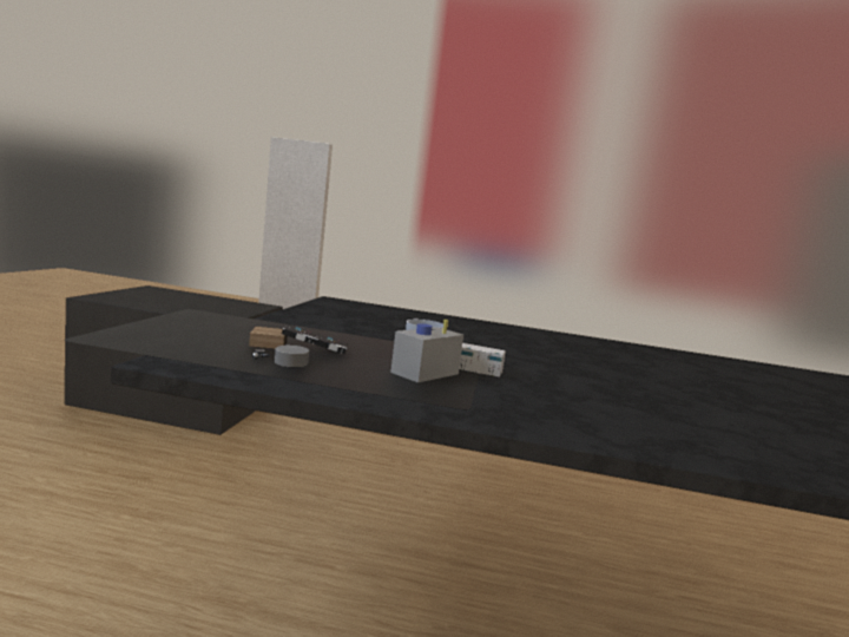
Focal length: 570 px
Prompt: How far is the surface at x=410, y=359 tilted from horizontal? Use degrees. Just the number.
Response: 90

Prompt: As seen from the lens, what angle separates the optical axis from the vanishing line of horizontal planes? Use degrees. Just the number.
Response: 10

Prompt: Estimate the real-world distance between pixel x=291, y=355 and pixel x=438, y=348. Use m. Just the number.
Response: 0.252

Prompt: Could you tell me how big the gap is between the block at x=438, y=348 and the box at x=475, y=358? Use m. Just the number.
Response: 0.023

